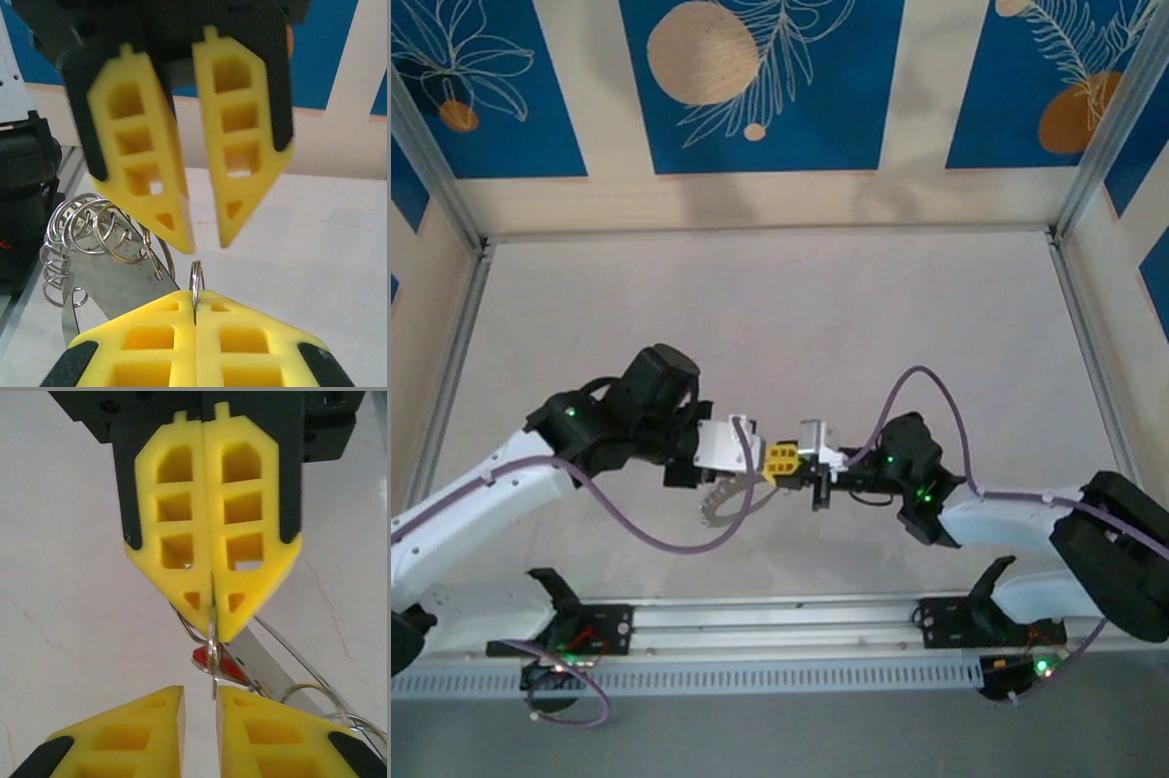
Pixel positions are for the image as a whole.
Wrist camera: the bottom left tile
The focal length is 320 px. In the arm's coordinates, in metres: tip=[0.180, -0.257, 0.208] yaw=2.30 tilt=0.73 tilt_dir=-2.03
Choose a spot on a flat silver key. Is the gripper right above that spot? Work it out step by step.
Flat silver key: pixel (276, 672)
Where the gripper would land: (274, 670)
Gap right in the image: about 0.001 m
Gap up in the image: about -0.001 m
Image right, in the arm's axes = (cos(yaw), sin(yaw)) = (cos(2.30), sin(2.30)) = (-0.666, 0.746)
Image up, in the arm's axes = (-sin(yaw), cos(yaw)) = (-0.746, -0.666)
Move = gap right * image right + gap up * image up = 0.001 * (-0.666, 0.746) + (-0.001) * (-0.746, -0.666) = (0.000, 0.001) m
Goal = tip + move = (0.180, -0.257) + (0.000, 0.001) = (0.180, -0.256) m
Length of the move = sqrt(0.000^2 + 0.001^2) = 0.001 m
Lined up (within 0.02 m)? 0.001 < 0.02, so yes
